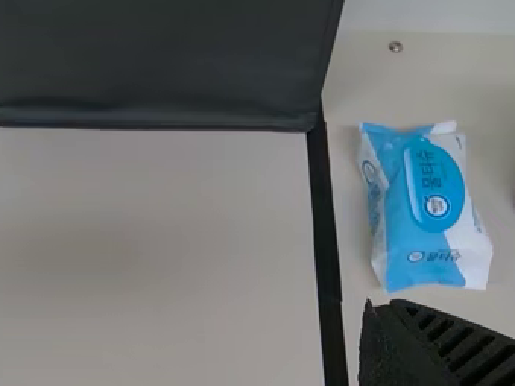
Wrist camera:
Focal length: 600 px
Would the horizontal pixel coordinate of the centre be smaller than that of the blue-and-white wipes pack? yes
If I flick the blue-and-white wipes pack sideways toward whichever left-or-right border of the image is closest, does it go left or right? right
